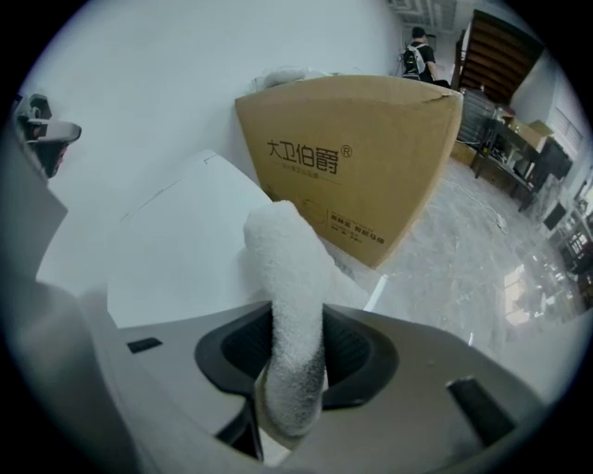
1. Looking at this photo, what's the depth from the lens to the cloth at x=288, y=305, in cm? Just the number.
8.6
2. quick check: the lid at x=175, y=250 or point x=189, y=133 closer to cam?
lid at x=175, y=250
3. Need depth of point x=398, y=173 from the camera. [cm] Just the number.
27.2
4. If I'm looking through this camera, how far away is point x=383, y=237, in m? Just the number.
0.433
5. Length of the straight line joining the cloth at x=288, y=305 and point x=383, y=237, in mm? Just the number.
463
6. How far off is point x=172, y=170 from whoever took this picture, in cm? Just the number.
38.1
